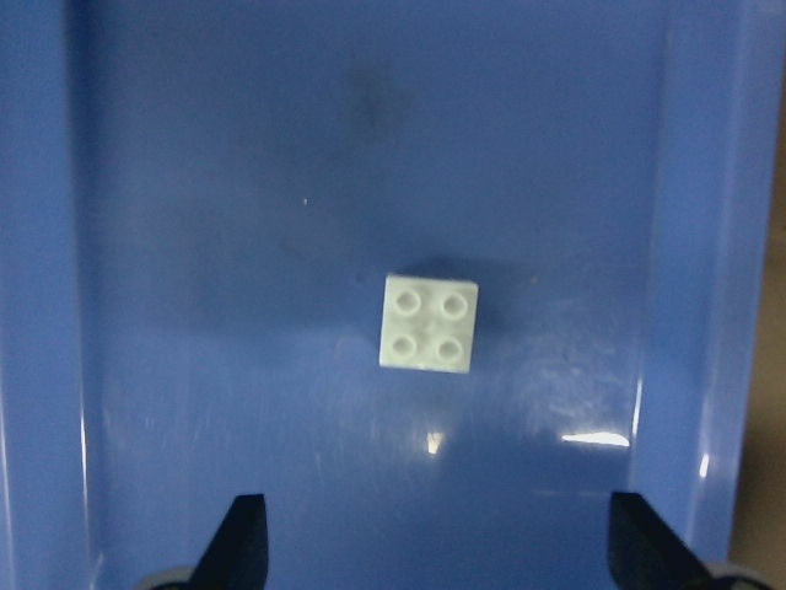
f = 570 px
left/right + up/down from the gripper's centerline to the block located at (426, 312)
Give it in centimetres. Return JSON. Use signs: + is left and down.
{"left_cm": 0.2, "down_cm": -4.7}
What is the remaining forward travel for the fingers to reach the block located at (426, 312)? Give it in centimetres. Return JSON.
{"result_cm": 4.7}
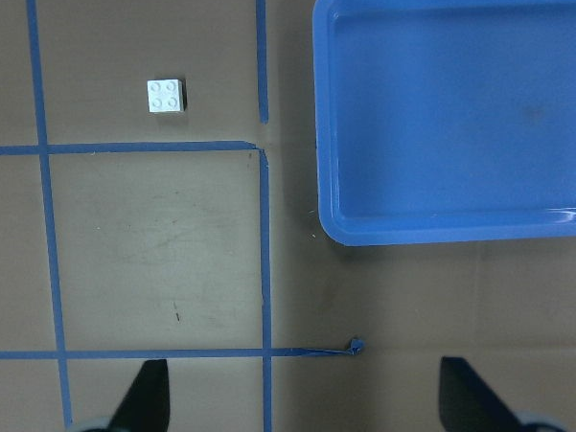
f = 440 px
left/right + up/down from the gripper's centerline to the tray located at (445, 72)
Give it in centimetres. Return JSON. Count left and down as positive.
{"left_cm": -16.7, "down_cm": -16.0}
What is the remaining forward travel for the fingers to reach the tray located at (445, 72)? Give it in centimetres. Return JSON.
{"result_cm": 32.9}
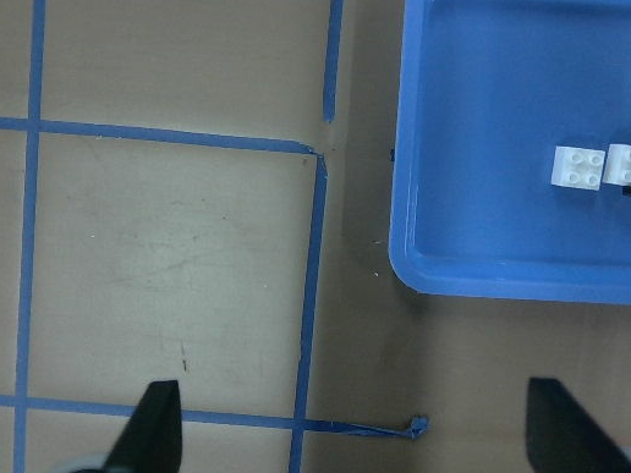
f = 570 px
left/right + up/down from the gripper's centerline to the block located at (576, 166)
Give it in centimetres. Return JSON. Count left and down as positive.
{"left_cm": -19.7, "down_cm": -3.6}
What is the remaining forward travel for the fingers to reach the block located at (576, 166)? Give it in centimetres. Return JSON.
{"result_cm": 30.3}
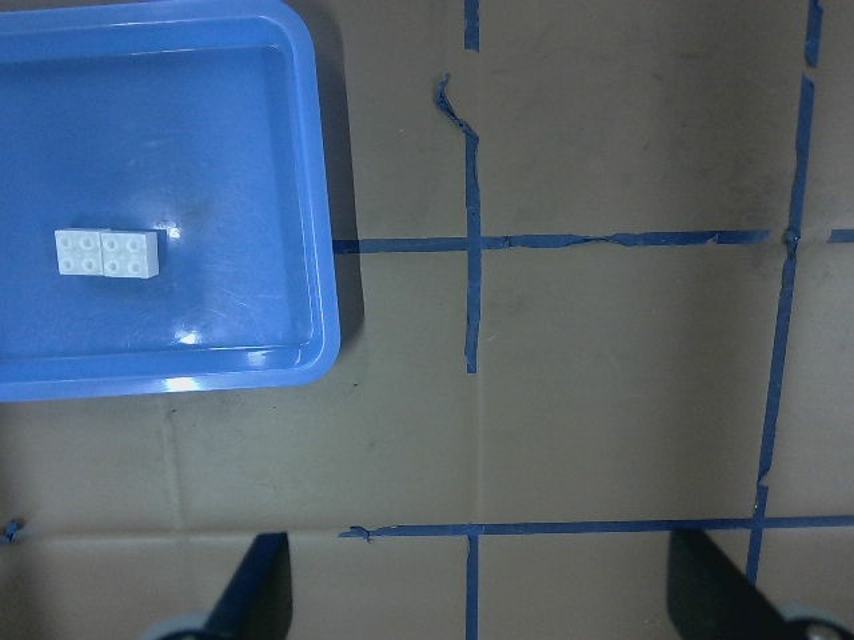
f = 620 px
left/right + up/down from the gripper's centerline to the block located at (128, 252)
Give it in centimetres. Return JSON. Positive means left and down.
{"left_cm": 23.0, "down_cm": -7.4}
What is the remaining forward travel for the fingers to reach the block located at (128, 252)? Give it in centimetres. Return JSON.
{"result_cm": 29.6}
